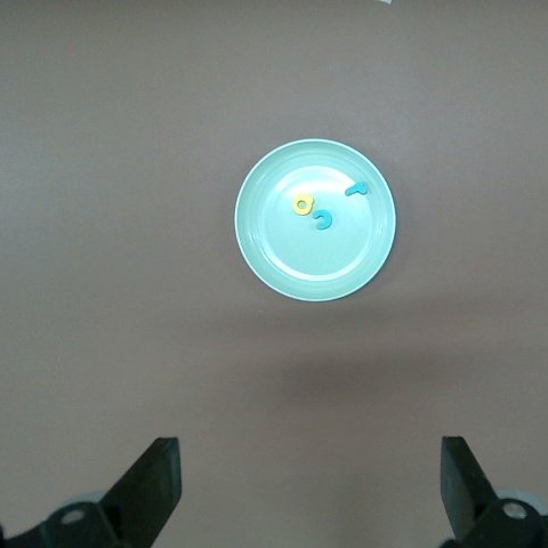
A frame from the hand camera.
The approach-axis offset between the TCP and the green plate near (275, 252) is 41.1 cm.
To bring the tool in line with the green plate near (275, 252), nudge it left.
